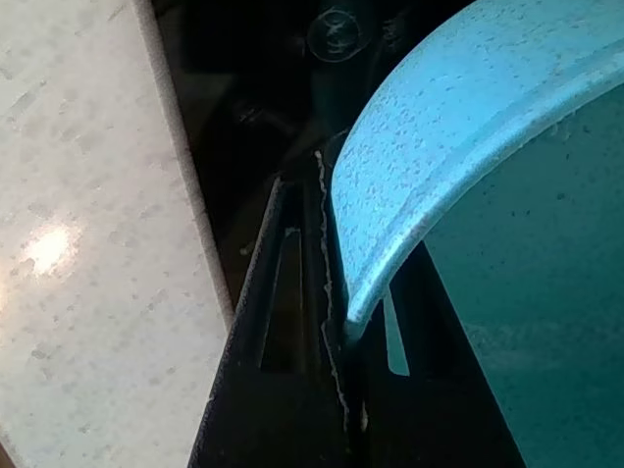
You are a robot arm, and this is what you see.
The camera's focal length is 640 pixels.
Between the teal bowl at 616,241 and the spot at pixel 54,400, the one lying at greater depth is the spot at pixel 54,400.
Of the pair the spot at pixel 122,119 and the spot at pixel 137,312, the one farther out is the spot at pixel 137,312.
The picture puts the spot at pixel 307,126 at a depth of 19.4 centimetres.
The spot at pixel 559,406 has a depth from the camera of 19.3 centimetres.
